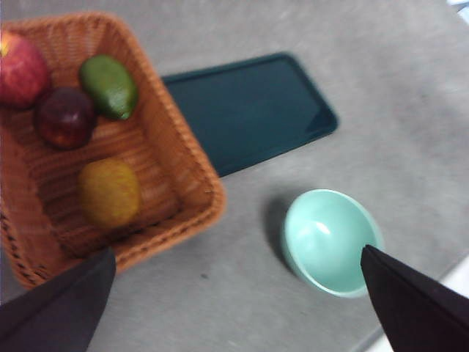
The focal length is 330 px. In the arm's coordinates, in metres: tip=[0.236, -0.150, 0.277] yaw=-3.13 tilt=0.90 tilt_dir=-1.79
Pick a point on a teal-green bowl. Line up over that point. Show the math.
Teal-green bowl: pixel (327, 230)
Where the gripper would land: (173, 326)
Gap right in the image ≈ 0.188 m
Gap up in the image ≈ 0.118 m
Image right, in the arm's axes = (cos(yaw), sin(yaw)) = (cos(-3.13), sin(-3.13)) = (-1.000, -0.012)
Image up, in the arm's axes = (-sin(yaw), cos(yaw)) = (0.012, -1.000)
Move = gap right × image right + gap up × image up = 0.188 × (-1.000, -0.012) + 0.118 × (0.012, -1.000) = (-0.187, -0.120) m
Goal = tip + move = (0.236, -0.150) + (-0.187, -0.120) = (0.049, -0.270) m
Length of the move = √((-0.187)² + (-0.120)²) = 0.222 m
Lined up to begin with (within 0.02 m)? 0.222 ≥ 0.02, so no
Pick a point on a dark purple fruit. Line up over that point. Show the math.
Dark purple fruit: pixel (66, 119)
Where the gripper would land: (173, 326)
Gap right in the image ≈ -0.130 m
Gap up in the image ≈ 0.181 m
Image right, in the arm's axes = (cos(yaw), sin(yaw)) = (cos(-3.13), sin(-3.13)) = (-1.000, -0.012)
Image up, in the arm's axes = (-sin(yaw), cos(yaw)) = (0.012, -1.000)
Move = gap right × image right + gap up × image up = -0.130 × (-1.000, -0.012) + 0.181 × (0.012, -1.000) = (0.132, -0.179) m
Goal = tip + move = (0.236, -0.150) + (0.132, -0.179) = (0.368, -0.329) m
Length of the move = √(0.132² + (-0.179)²) = 0.222 m
Lined up to begin with (within 0.02 m)? 0.222 ≥ 0.02, so no
